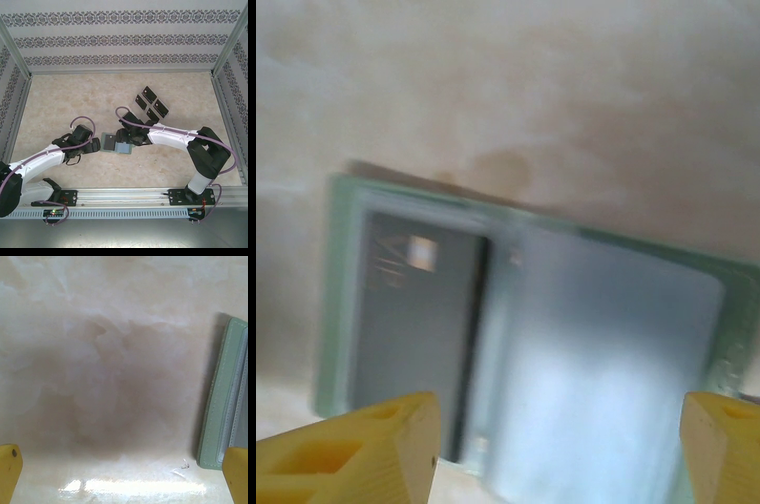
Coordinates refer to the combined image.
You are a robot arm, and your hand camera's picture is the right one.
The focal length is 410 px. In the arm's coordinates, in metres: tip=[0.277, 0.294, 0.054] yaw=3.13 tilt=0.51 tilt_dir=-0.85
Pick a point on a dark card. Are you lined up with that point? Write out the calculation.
Dark card: pixel (416, 314)
Where the gripper would land: (608, 354)
Error right in the image ≈ -0.069 m
Error up in the image ≈ 0.010 m
Image right, in the arm's axes = (cos(yaw), sin(yaw)) = (cos(3.13), sin(3.13)) = (-1.000, 0.012)
Image up, in the arm's axes = (-sin(yaw), cos(yaw)) = (-0.012, -1.000)
Move = error right · image right + error up · image up = -0.069 · (-1.000, 0.012) + 0.010 · (-0.012, -1.000) = (0.069, -0.011) m
New position = tip + move = (0.277, 0.294) + (0.069, -0.011) = (0.346, 0.283) m
Distance to move = √(0.069² + (-0.011)²) = 0.070 m
Lined up (within 0.02 m)? 0.070 ≥ 0.02, so no
